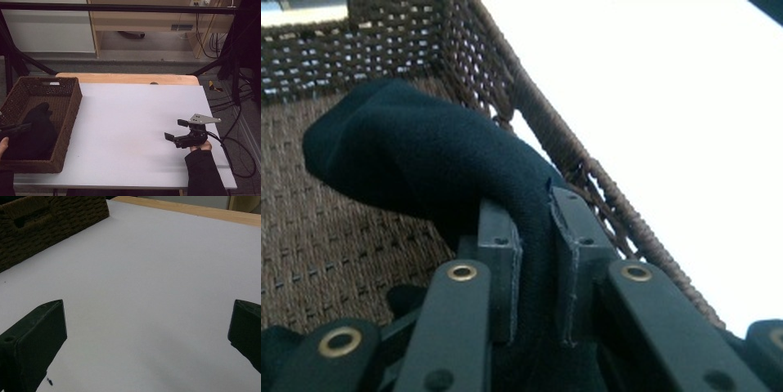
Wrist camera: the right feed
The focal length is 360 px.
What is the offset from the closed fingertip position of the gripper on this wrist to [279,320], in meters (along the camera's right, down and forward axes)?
(-0.159, 0.074, 0.104)

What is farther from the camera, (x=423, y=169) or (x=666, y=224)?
(x=666, y=224)

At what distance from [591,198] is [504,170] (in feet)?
0.41

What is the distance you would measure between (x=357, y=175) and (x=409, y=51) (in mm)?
257

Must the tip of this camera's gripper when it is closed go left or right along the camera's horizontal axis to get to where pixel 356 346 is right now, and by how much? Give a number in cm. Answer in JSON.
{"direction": "left", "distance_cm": 2.6}

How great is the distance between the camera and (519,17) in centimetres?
49.2

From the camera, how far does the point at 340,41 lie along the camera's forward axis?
30.7 centimetres

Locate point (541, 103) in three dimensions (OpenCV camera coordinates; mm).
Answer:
(12, -60, 234)

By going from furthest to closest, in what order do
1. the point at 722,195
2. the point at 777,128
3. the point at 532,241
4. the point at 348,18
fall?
the point at 777,128 > the point at 722,195 > the point at 348,18 > the point at 532,241

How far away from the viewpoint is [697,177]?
1.279 ft

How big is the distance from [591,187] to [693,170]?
0.768ft

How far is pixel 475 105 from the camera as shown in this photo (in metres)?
0.32

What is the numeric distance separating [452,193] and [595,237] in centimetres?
4.3

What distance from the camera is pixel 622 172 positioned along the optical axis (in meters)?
0.37

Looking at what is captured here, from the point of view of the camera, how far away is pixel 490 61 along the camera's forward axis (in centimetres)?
27.6

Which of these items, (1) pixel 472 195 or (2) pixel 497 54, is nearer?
(1) pixel 472 195

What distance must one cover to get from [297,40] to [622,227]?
0.996 ft

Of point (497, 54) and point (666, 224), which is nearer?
point (497, 54)

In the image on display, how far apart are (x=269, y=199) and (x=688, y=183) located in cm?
39.0

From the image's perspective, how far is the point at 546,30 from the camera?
1.605 ft

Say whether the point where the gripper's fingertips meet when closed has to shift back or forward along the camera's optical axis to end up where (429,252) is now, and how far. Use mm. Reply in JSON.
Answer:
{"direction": "forward", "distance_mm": 153}

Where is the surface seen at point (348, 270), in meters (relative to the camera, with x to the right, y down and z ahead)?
(-0.126, 0.054, 0.247)

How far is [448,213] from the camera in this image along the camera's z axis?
11.3 cm

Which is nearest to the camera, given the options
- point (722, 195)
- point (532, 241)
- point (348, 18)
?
point (532, 241)

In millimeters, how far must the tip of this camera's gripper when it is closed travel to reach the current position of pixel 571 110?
315

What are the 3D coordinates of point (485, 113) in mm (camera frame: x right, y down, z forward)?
(-32, -71, 304)

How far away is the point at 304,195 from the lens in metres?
0.27
